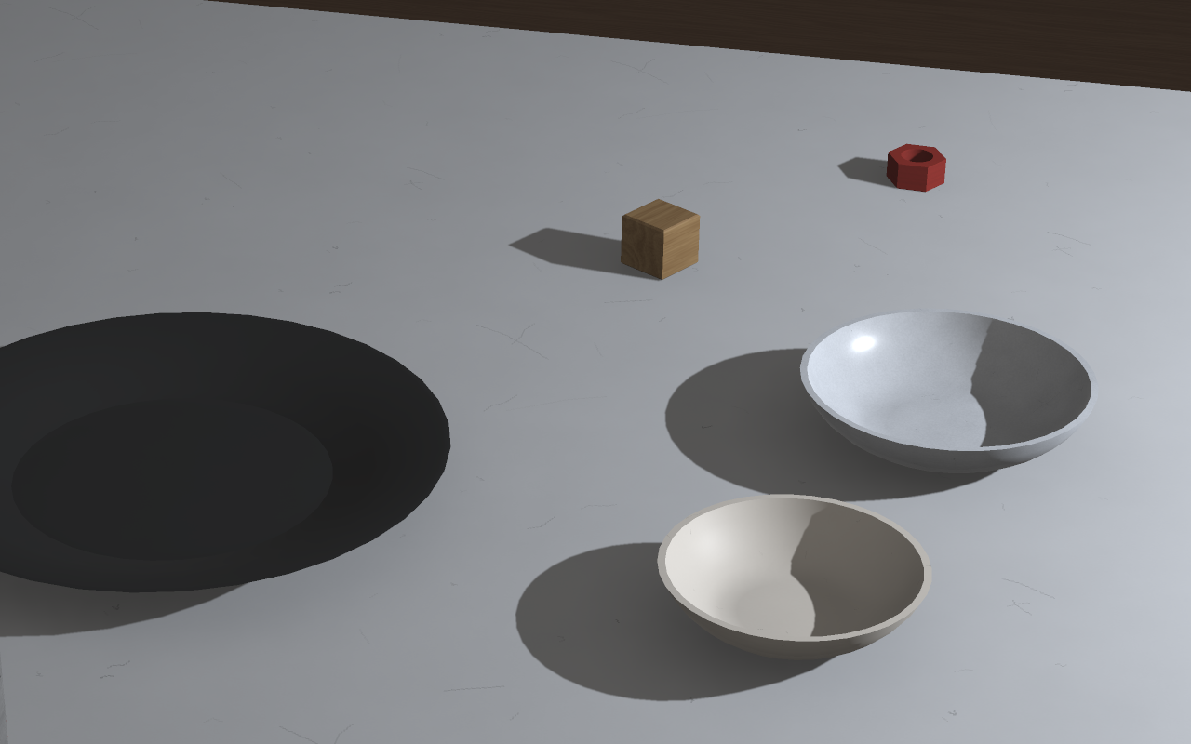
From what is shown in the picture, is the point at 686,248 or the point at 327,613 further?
the point at 686,248

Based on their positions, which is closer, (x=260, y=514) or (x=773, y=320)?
(x=260, y=514)

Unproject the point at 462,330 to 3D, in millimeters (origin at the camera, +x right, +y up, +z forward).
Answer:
(-60, 19, 1356)

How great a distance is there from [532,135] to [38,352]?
0.350 m

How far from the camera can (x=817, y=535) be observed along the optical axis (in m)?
1.179

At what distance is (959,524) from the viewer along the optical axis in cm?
121.6

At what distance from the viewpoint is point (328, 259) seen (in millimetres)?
1416

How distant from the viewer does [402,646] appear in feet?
3.706

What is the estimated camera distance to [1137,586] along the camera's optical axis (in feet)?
3.865

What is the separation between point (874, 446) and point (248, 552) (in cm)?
26.0

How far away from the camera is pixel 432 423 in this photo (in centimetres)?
124.1

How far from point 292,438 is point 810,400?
21.9 centimetres

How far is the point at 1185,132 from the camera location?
5.148 feet

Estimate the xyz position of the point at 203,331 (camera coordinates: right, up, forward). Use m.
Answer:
(-0.173, 0.018, 1.313)

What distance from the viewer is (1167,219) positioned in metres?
1.475

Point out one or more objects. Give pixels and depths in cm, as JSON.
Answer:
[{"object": "nut", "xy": [916, 167], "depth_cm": 149.2}, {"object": "cube", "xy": [660, 239], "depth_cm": 139.5}]

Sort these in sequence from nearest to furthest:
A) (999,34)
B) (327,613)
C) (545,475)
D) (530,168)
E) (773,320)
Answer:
(327,613), (545,475), (773,320), (530,168), (999,34)

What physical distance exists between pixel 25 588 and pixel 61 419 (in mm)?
124
